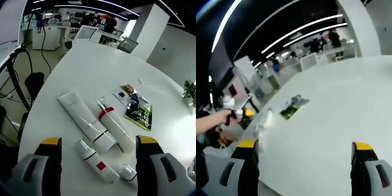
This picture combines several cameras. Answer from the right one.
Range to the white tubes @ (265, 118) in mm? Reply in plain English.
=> Looks like 458 mm.
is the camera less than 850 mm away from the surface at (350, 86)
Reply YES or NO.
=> YES
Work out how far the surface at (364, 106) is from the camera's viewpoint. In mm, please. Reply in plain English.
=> The depth is 240 mm.
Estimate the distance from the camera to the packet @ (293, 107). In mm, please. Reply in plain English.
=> Estimated at 477 mm.
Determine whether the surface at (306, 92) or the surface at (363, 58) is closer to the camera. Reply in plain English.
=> The closer one is the surface at (306, 92).
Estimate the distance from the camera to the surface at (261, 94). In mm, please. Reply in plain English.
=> About 4094 mm.
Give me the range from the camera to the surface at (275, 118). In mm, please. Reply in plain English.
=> It's 476 mm away.
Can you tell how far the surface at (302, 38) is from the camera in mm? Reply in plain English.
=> Approximately 3857 mm.
